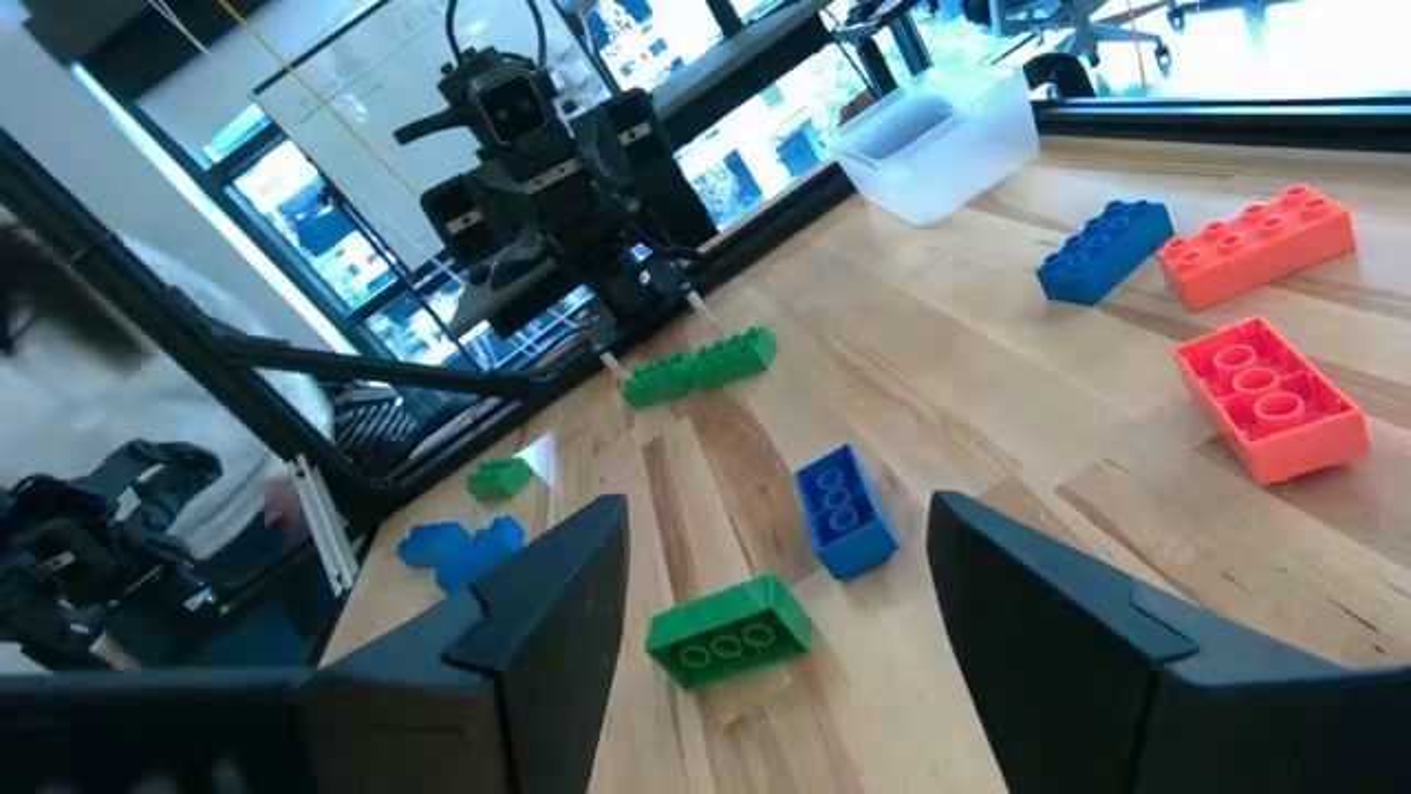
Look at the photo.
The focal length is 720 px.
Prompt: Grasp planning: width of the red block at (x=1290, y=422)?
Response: That'd be about 0.039 m.

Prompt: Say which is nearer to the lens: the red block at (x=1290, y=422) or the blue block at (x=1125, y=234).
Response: I'd say the red block.

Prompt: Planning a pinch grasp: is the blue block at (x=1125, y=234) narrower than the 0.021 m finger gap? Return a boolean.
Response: False

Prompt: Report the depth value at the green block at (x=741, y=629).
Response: 0.297 m from the camera.

